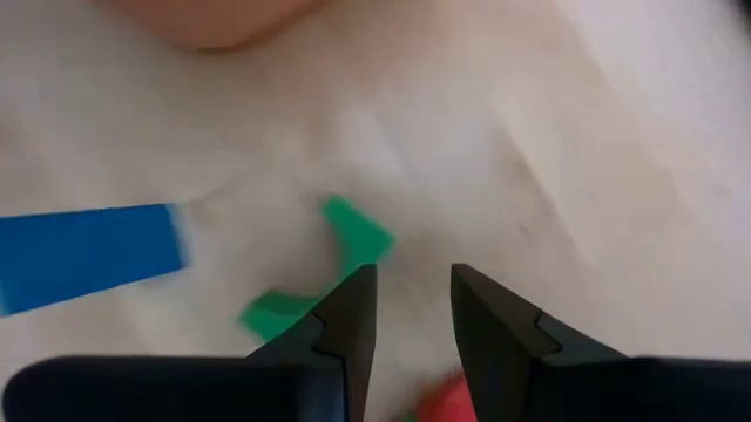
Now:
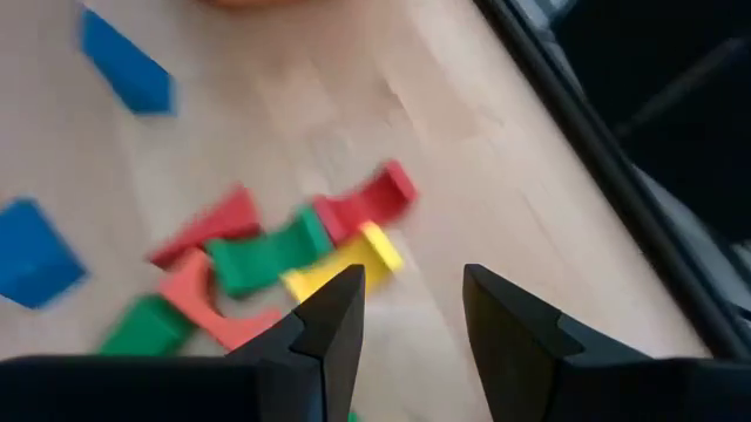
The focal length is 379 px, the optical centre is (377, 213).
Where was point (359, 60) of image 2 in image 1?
[468, 102]
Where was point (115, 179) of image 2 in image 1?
hidden
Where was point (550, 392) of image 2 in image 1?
on the gripper
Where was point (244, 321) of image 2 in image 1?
out of view
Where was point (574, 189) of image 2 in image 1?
out of view
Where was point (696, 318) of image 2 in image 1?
out of view
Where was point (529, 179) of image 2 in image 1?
out of view
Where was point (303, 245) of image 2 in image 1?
out of view
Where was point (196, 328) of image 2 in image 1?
out of view
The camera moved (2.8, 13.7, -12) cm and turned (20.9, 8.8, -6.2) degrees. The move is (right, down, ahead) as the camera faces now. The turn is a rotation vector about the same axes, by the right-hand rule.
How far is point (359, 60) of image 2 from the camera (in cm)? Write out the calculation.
In image 1: (468, 102)
Lens distortion: small
Without the rotation = (468, 102) rotated by (-20.9, -8.8, 6.2) degrees = (409, 251)
Parallax in y = 251 - 60 = 191 px
Pixels from centre = 251 - 213 = 38 px
Depth = (focal length * move down - pixels from centre * move ahead) / parallax = (379 * 13.7 - 38 * (-12)) / 191 = (5192.3 - (-456)) / 191 = 5648.3 / 191 = 29.6 cm
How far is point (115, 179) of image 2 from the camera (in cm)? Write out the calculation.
In image 1: hidden, so can't triangulate
Depth ~ 23.4 cm
